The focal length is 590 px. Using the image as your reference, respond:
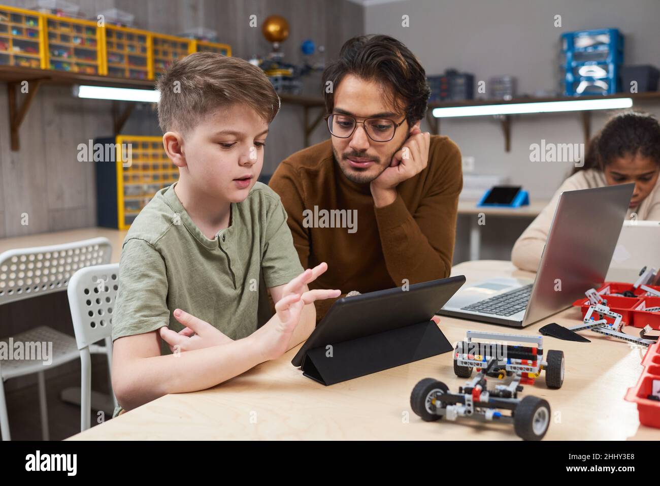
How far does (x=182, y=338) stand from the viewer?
33.9 inches

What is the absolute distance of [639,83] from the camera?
131 inches

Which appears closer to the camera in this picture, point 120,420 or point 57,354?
point 120,420

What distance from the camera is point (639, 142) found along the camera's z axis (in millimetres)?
1873

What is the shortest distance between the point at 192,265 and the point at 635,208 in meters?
1.57

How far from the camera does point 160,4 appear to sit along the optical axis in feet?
10.1

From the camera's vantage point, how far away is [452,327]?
43.4 inches

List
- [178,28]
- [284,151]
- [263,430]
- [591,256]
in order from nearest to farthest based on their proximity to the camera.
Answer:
1. [263,430]
2. [591,256]
3. [178,28]
4. [284,151]

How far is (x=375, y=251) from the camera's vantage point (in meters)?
1.48

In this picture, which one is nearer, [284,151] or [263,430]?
[263,430]

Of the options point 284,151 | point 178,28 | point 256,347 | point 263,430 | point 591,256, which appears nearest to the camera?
point 263,430

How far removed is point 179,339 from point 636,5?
151 inches

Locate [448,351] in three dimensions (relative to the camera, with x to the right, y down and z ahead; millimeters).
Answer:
(191, 175, 942)

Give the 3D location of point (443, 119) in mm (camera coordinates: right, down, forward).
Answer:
(854, -929, 4387)

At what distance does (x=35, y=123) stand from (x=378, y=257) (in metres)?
1.89

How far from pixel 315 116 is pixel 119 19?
5.54 feet

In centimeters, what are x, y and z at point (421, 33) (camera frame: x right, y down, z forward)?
(69, -158, 440)

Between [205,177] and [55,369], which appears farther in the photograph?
[55,369]

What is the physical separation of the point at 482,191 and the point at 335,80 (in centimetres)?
272

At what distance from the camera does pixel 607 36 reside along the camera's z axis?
137 inches

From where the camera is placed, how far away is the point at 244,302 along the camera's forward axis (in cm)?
109

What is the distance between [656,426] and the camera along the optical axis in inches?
26.1

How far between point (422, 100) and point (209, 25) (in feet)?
7.69
